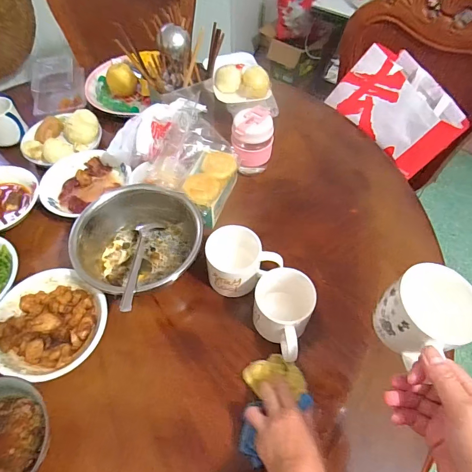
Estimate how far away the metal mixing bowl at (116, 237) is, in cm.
63.1
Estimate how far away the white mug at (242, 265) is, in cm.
61.1
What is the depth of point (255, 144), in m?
0.70
